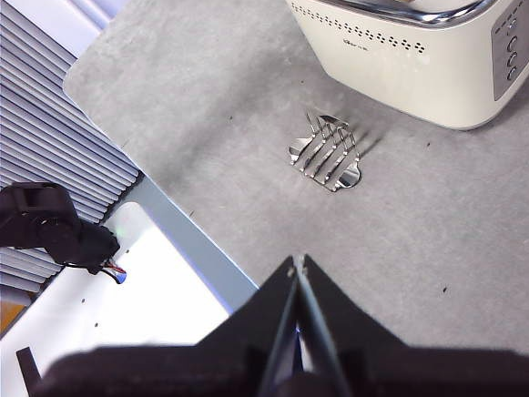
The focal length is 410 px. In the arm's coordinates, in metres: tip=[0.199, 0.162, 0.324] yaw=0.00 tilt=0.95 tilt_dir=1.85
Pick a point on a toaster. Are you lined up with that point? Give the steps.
Toaster: pixel (429, 39)
Where the gripper would land if lowered straight down: (418, 381)
Offset right in the picture ≈ 0.059 m
Offset up in the picture ≈ 0.236 m
Picture right, in the arm's axes = (cos(yaw), sin(yaw)) = (cos(0.00), sin(0.00)) = (1.000, 0.000)
Picture up, in the arm's axes = (-sin(yaw), cos(yaw)) = (0.000, 1.000)
Move = offset right * picture right + offset up * picture up = 0.059 * (1.000, 0.000) + 0.236 * (0.000, 1.000) = (0.059, 0.236) m
New position = tip + move = (0.199, 0.162) + (0.059, 0.236) = (0.258, 0.398) m
Length of the move = sqrt(0.059^2 + 0.236^2) = 0.243 m
Lined up (within 0.02 m)? 0.243 >= 0.02, so no
